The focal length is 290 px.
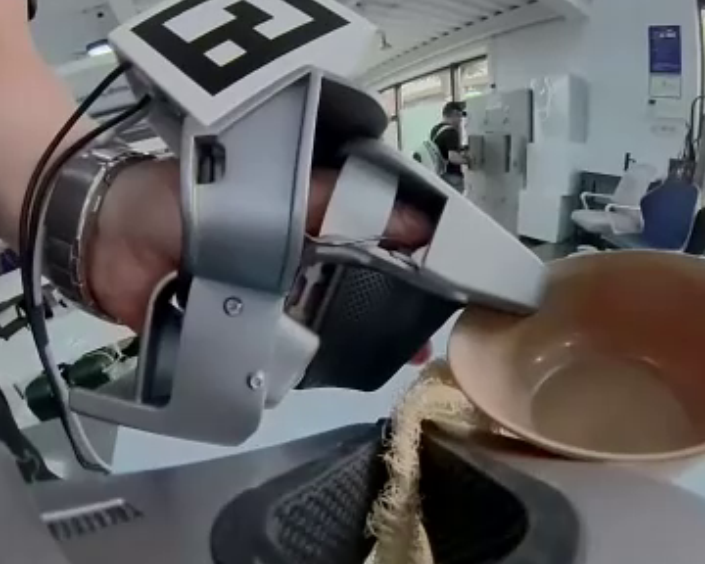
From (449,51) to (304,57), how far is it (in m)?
4.763

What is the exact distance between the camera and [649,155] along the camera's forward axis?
5.495 ft

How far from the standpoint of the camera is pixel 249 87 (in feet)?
0.225

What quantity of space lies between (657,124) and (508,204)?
66.66 inches

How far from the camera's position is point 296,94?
0.070 meters

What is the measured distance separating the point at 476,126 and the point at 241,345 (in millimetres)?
3730

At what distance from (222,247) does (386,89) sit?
5858 mm

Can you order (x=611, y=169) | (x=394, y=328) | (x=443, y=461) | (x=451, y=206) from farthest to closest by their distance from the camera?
(x=611, y=169) → (x=394, y=328) → (x=451, y=206) → (x=443, y=461)

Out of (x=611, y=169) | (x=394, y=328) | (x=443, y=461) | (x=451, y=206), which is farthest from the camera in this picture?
(x=611, y=169)

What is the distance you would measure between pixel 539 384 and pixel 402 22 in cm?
425.6

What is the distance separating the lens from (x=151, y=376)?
76mm

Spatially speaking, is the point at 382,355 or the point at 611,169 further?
the point at 611,169

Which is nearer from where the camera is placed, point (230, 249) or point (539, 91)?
point (230, 249)

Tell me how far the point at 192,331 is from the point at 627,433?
5.75 inches

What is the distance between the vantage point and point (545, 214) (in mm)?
2493

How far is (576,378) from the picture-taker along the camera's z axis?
0.335 ft

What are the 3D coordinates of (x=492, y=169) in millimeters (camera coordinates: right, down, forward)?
(1544, -1283, 2938)

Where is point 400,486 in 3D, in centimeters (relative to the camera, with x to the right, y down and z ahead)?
(1.2, 5.7, 7.2)

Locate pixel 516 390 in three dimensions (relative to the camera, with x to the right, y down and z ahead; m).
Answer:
(0.062, 0.043, 0.100)

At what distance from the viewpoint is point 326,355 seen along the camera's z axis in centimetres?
11.2

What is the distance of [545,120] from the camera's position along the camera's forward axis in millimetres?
2314

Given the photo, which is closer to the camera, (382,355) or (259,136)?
(259,136)

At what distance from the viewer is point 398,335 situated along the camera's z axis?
116mm
